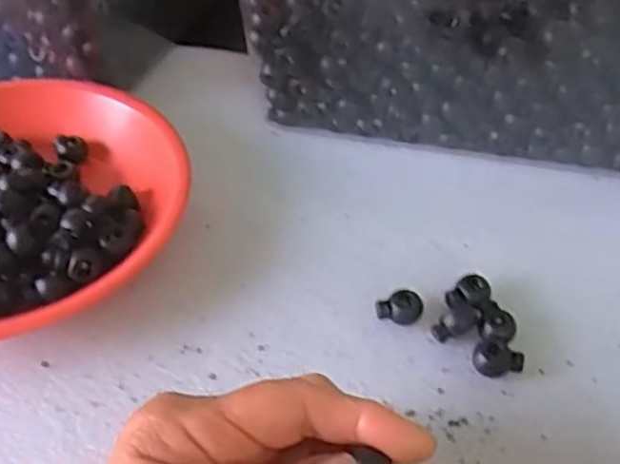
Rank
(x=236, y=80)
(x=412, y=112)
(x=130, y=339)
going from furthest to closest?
(x=236, y=80) > (x=412, y=112) > (x=130, y=339)

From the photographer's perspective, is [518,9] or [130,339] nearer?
[130,339]

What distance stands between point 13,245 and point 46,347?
0.05 m

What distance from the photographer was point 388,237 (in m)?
0.39

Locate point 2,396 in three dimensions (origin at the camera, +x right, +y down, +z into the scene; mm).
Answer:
(-138, 74, 320)

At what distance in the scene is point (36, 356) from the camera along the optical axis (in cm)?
33.5

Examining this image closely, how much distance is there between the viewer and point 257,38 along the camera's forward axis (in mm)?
416

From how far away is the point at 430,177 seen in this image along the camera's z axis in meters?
0.43

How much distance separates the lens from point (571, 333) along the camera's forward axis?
1.146 feet

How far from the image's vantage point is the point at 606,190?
419 mm

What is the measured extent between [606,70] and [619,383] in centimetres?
16.2

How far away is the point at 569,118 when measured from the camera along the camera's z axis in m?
0.41

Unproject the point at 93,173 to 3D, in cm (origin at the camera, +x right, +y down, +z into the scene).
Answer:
(-12.9, -3.5, 42.7)

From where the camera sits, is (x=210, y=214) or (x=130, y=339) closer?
(x=130, y=339)

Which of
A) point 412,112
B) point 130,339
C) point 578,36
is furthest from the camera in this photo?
point 412,112

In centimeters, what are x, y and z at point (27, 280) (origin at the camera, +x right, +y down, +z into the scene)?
(-13.8, 2.3, 35.0)

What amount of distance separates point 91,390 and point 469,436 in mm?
169

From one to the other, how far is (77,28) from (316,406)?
0.958 feet

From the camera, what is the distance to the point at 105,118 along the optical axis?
1.441 ft

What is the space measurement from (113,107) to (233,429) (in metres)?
0.27

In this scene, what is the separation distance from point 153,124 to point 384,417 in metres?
0.23

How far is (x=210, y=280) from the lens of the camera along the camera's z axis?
368 millimetres

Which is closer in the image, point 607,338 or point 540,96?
point 607,338
